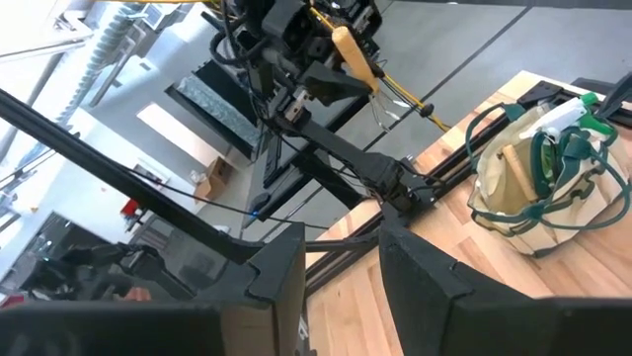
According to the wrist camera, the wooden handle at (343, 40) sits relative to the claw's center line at seven centimetres up.
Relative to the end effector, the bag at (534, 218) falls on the right.
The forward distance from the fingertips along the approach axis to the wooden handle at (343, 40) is twenty-three centimetres.
